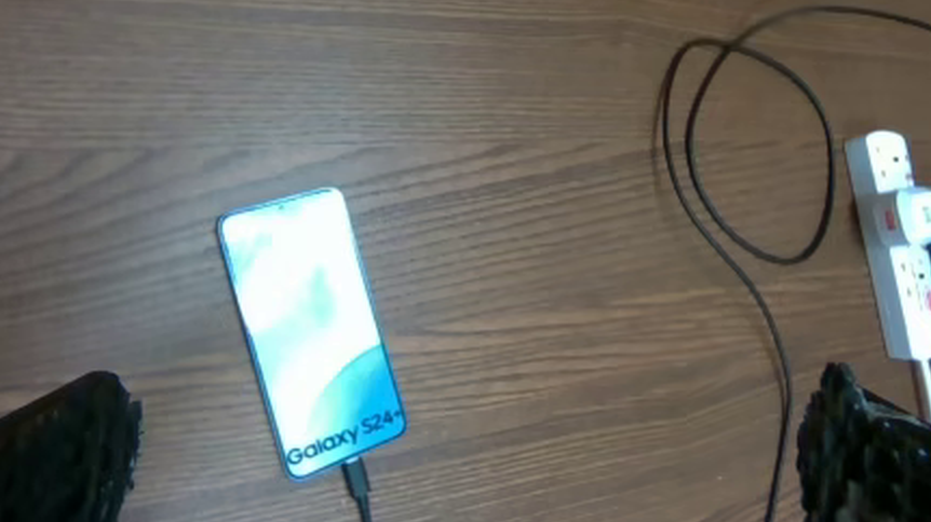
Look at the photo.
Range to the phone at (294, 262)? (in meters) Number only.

0.418

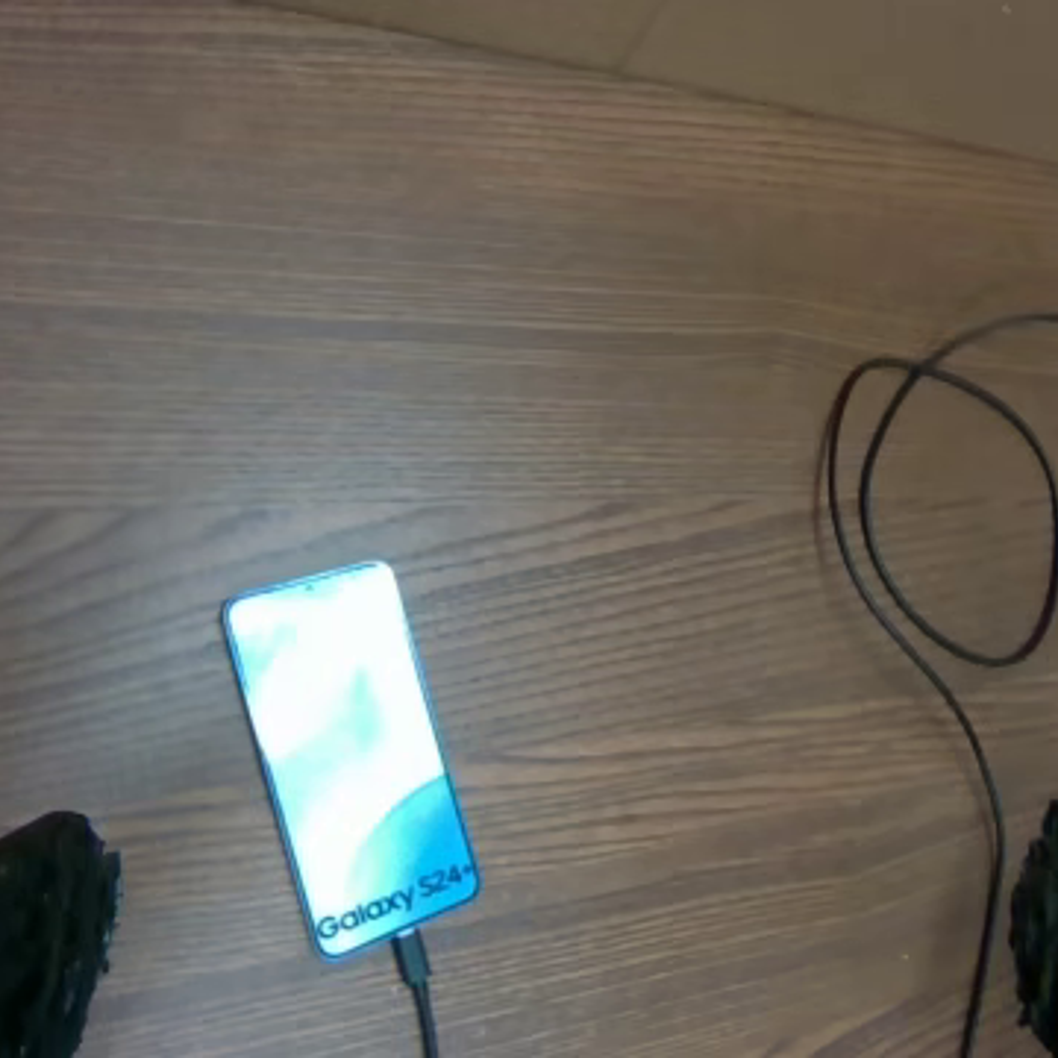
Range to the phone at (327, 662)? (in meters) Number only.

0.418

